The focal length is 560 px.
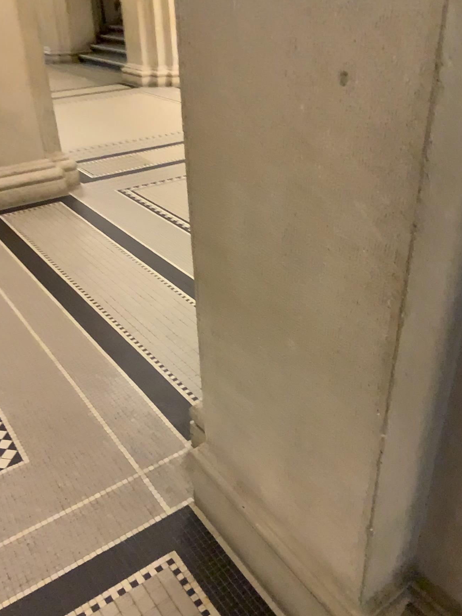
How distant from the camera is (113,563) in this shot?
5.45 feet

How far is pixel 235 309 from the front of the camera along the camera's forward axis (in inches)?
50.5

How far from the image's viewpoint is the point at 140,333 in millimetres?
2724

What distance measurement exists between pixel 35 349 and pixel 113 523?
1.14 meters

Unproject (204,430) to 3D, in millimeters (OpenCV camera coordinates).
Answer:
(-80, 361, 1653)

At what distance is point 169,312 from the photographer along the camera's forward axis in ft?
9.50

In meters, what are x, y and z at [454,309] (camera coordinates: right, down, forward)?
(0.39, 0.00, 0.97)

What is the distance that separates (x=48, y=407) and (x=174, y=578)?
96 cm

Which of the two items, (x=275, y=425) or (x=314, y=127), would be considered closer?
(x=314, y=127)

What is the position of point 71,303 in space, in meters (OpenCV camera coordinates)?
(-0.86, -0.02, 3.02)

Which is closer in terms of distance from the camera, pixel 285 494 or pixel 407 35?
pixel 407 35

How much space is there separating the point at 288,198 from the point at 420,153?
29 centimetres

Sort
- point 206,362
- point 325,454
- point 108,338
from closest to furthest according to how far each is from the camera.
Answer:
1. point 325,454
2. point 206,362
3. point 108,338

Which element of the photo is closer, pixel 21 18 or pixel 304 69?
pixel 304 69

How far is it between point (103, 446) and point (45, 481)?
0.77ft

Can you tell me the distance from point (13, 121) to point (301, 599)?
13.0ft

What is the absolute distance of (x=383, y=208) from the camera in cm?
83

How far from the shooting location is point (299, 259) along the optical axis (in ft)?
3.39

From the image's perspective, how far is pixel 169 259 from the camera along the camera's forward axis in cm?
349

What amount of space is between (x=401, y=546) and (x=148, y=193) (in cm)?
362

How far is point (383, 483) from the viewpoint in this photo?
43.5 inches

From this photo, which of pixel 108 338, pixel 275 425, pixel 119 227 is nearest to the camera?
pixel 275 425

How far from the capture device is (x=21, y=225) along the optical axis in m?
4.08
